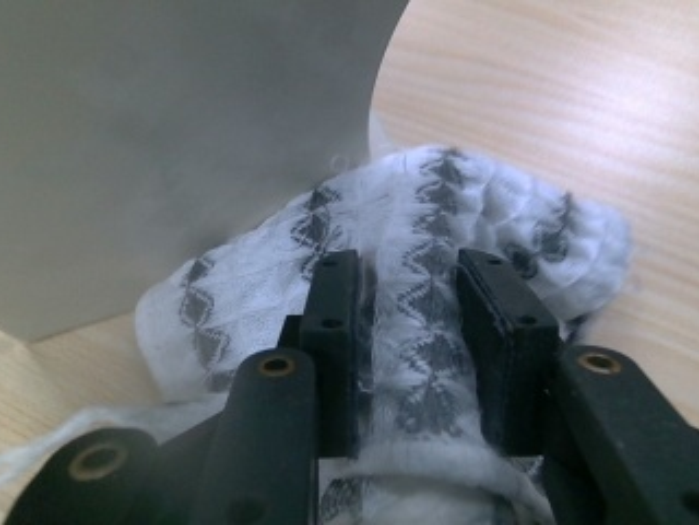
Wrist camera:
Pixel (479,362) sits 83mm from the camera.
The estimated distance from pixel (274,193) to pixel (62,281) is 59mm.
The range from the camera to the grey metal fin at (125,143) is 107mm.
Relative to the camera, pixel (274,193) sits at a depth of 134mm.
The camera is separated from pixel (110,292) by 138mm.
